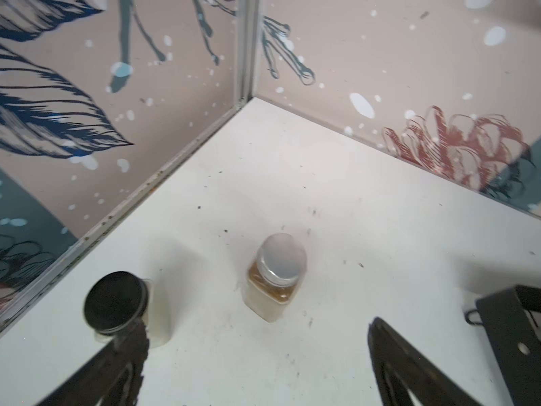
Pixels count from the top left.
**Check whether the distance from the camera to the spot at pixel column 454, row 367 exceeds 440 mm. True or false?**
false

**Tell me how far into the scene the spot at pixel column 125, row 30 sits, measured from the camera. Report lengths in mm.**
I'd estimate 271 mm.

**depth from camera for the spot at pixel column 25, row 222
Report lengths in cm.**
It's 26.0 cm away.

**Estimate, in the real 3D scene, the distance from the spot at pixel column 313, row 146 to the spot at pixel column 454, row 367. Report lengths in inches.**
I'd say 14.3 in.

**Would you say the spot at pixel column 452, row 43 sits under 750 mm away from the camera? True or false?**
true

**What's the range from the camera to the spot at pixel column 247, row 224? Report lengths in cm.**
Roughly 34.4 cm from the viewpoint.

